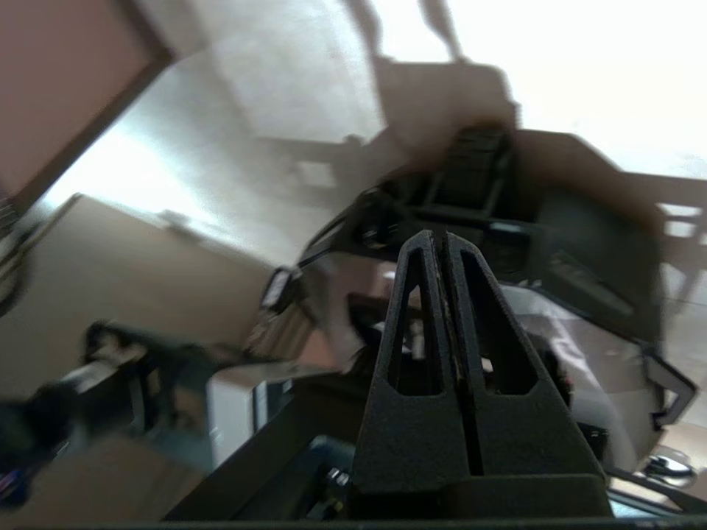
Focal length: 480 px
<question>From this vantage point, how far off is pixel (436, 51)? I need it in centimeters.</question>
<answer>56.0 centimetres</answer>
<question>From this vantage point, how far off is pixel (285, 421)? I need it in centimeters.</question>
<answer>42.8 centimetres</answer>
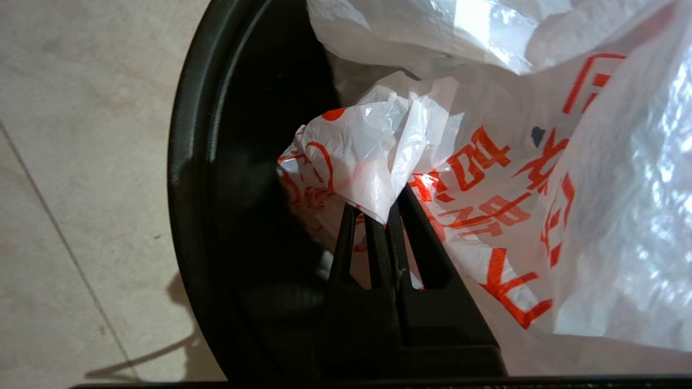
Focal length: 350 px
<question>From this vantage point, how far off is pixel (65, 16)? I need it in centimeters.</question>
<answer>35.1 centimetres</answer>
<question>From this vantage point, how far off is pixel (59, 348)? I need it in centimeters.</question>
<answer>33.2 centimetres</answer>
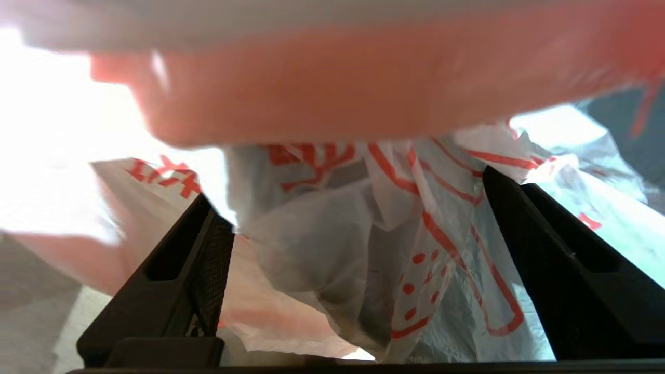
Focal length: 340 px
<question>From this vantage point, how far off is pixel (38, 295)? I need it in centimeters.</question>
<answer>42.9 centimetres</answer>
<question>From this vantage point, how far off is pixel (25, 317)? I need it in centimeters.</question>
<answer>44.5 centimetres</answer>
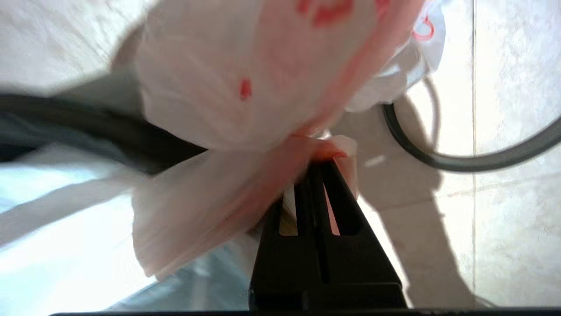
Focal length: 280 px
<question>From this vantage point, how far off is pixel (498, 102)? I need it in centimeters.</question>
<answer>34.7 centimetres</answer>
<question>From this vantage point, how far off is pixel (404, 170)? I need it in centimeters.</question>
<answer>40.3 centimetres</answer>
